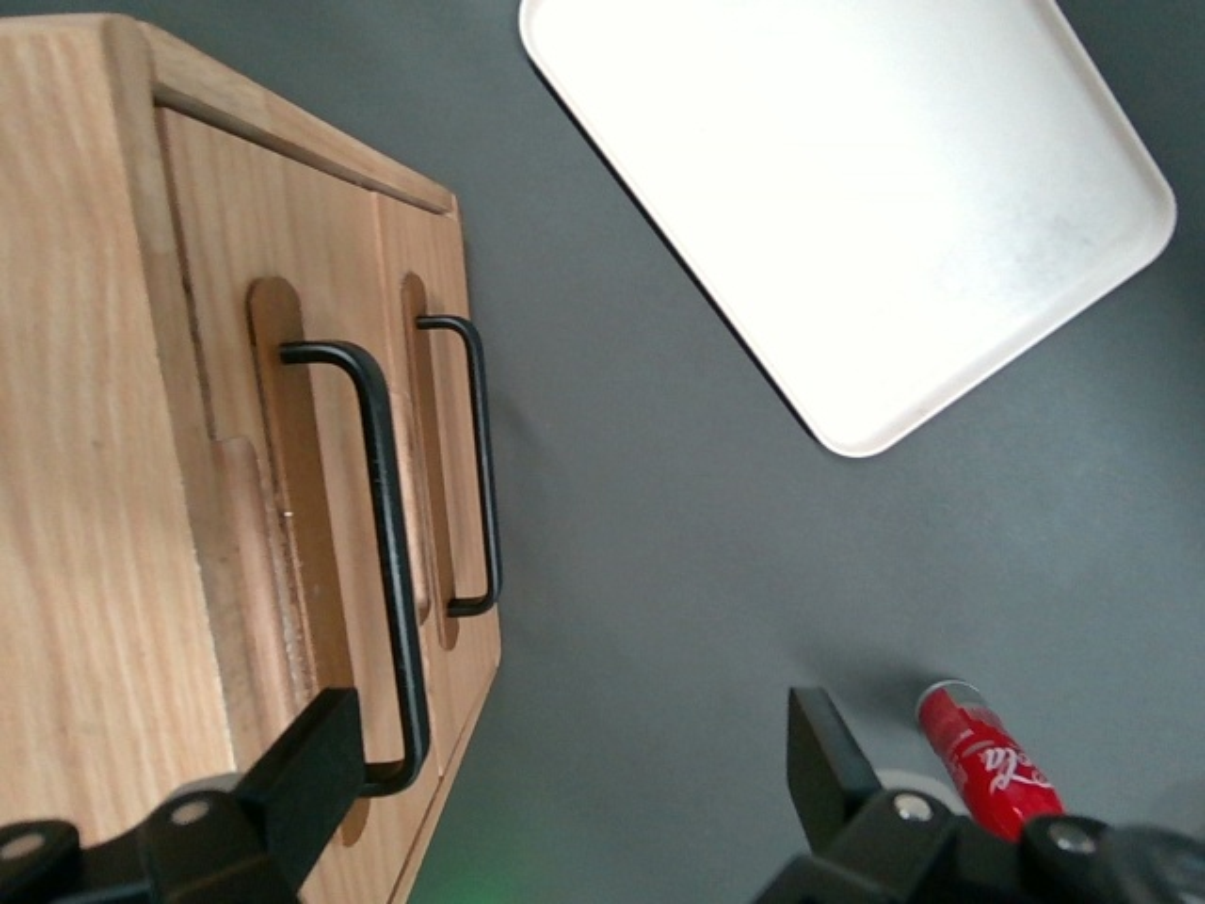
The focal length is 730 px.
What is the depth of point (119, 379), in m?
0.182
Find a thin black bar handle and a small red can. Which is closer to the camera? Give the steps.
Thin black bar handle: pixel (396, 776), depth ≈ 27.0 cm
Small red can: pixel (1002, 786), depth ≈ 44.4 cm
Comparison: 27.0 < 44.4
Closer: thin black bar handle
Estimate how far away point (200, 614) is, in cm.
19.5
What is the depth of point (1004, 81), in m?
0.455
